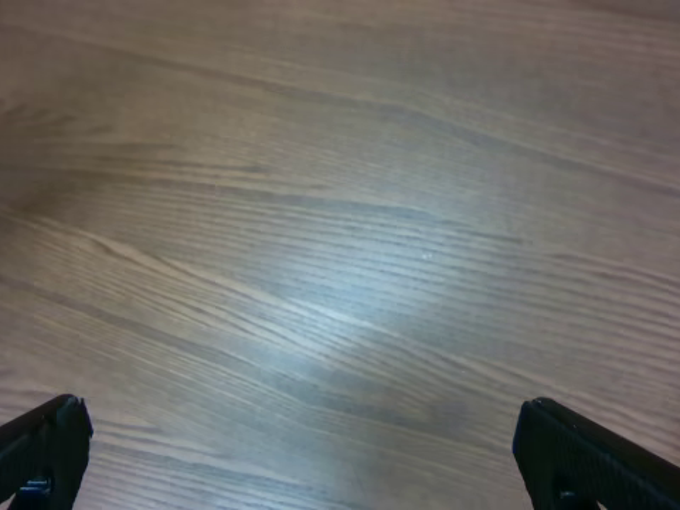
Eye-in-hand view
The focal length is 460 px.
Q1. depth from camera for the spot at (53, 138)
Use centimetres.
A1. I'd say 49.5 cm.

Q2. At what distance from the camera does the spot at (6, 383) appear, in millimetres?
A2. 459 mm or so.

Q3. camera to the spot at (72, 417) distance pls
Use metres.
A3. The camera is 0.085 m from the spot at (72, 417).

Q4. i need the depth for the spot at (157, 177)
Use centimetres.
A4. 48.2 cm, roughly.

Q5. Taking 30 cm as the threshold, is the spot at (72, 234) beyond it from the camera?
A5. yes

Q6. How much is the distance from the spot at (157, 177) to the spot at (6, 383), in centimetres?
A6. Roughly 27.2 cm.

